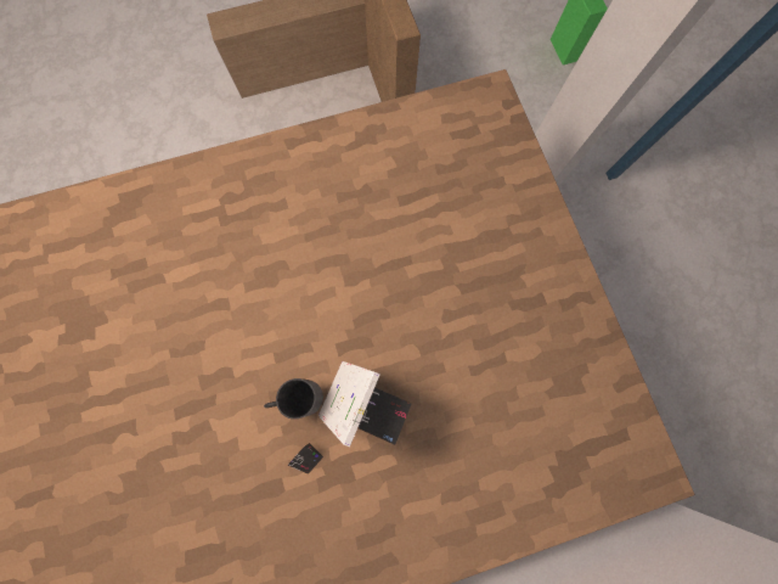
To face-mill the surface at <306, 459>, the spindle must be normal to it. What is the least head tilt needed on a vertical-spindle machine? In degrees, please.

56 deg

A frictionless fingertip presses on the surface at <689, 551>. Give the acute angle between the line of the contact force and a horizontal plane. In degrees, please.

0 deg

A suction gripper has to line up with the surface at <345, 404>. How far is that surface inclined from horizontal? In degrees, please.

69 deg

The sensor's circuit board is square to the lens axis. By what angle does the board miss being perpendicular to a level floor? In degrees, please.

77 deg

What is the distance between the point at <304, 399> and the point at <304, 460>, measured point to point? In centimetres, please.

13.0 cm

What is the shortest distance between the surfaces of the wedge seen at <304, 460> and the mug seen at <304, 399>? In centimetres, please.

5.8 cm

